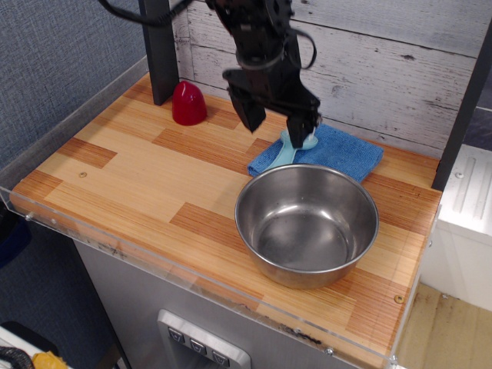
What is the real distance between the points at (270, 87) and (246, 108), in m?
0.059
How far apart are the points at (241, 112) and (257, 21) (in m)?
0.122
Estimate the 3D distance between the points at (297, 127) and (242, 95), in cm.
6.6
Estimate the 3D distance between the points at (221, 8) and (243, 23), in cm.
2.0
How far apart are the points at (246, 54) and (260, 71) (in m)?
0.019
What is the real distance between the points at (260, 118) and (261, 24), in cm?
14.7
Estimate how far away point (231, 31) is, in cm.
37.3
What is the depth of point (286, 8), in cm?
36.5
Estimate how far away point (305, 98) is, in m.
0.404
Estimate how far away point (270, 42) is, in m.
0.365
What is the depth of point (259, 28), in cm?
34.9
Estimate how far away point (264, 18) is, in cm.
35.0
